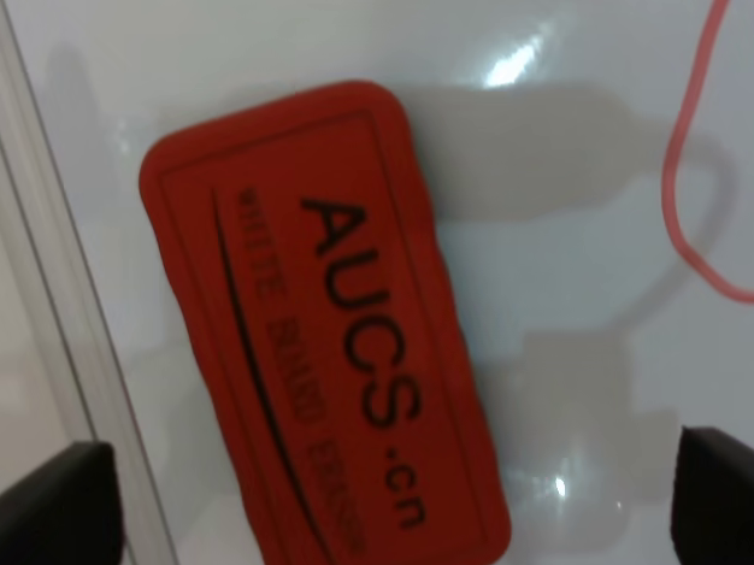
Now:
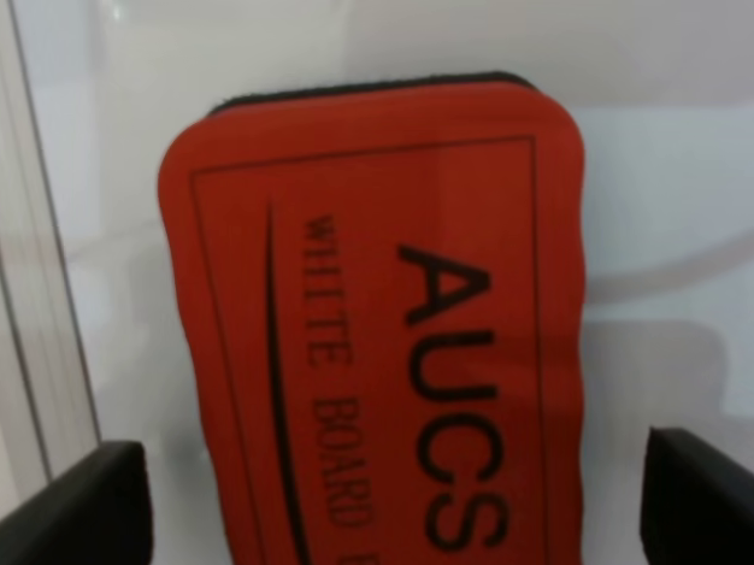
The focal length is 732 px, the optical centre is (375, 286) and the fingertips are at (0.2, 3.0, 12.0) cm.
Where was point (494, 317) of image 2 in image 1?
[374, 239]
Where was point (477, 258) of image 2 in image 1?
[353, 199]
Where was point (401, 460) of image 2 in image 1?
[335, 360]
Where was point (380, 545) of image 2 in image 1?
[334, 431]
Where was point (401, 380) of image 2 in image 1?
[322, 297]
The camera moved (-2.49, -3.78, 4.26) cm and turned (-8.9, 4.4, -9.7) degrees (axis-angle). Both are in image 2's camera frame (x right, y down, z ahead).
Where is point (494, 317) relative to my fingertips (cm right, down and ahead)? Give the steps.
Match in image 1: (374, 239)
Lens distortion: small
Without the rotation = (374, 239) rotated by (8.9, -4.4, 9.7) degrees = (335, 119)
Shift in y = 119 - 317 = -198 px
Pixels from centre = 119 - 286 = -167 px
Depth = (focal length * move down - pixels from centre * move ahead) / shift = (732 * (-3.78) - (-167) * 4.26) / (-198) = (-2766.96 - (-711.42)) / (-198) = -2055.54 / (-198) = 10.4 cm
Right of the camera = (x - centre x) * depth / focal length = (494 - 375) * 10.4 / 732 = 1.7 cm
Down from the camera = (y - centre y) * depth / focal length = (317 - 286) * 10.4 / 732 = 0.4 cm
Offset = (right, down, depth) - fingertips = (1.7, 0.4, 10.4) - (0.2, 3.0, 12.0) = (1.5, -2.6, -1.6) cm
Would closing now pinch that exact spot? no
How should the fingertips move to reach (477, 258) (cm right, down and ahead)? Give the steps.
Match in image 1: (353, 199)
Lens distortion: small
Without the rotation = (353, 199) rotated by (8.9, -4.4, 9.7) degrees = (320, 73)
Shift in y = 73 - 258 = -185 px
Pixels from centre = 73 - 286 = -213 px
Depth = (focal length * move down - pixels from centre * move ahead) / shift = (732 * (-3.78) - (-213) * 4.26) / (-185) = (-2766.96 - (-907.38)) / (-185) = -1859.58 / (-185) = 10.1 cm
Right of the camera = (x - centre x) * depth / focal length = (477 - 375) * 10.1 / 732 = 1.4 cm
Down from the camera = (y - centre y) * depth / focal length = (258 - 286) * 10.1 / 732 = -0.4 cm
Offset = (right, down, depth) - fingertips = (1.4, -0.4, 10.1) - (0.2, 3.0, 12.0) = (1.2, -3.4, -1.9) cm
Would closing now pinch that exact spot? no
